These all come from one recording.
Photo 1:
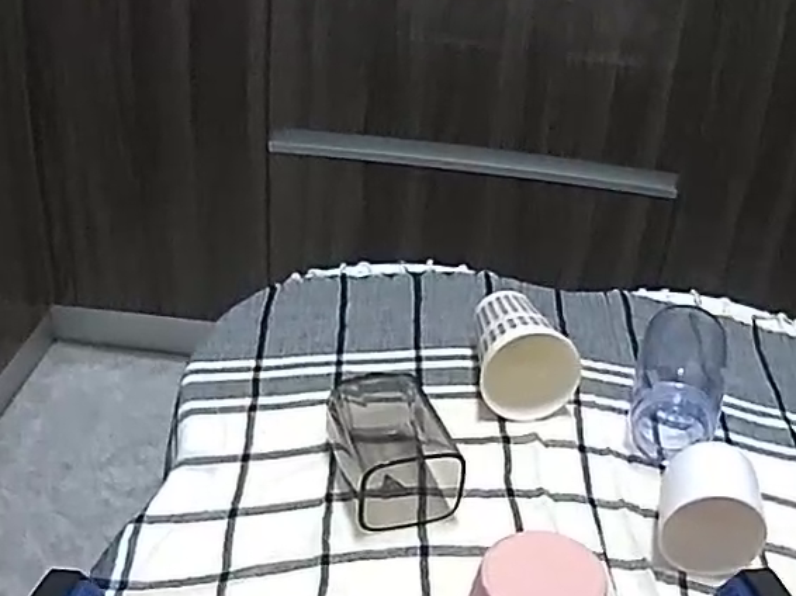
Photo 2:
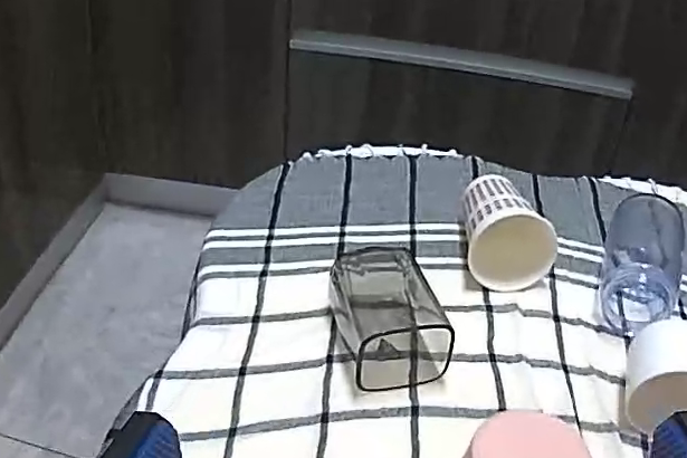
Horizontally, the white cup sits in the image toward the right.
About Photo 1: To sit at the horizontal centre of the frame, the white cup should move left.
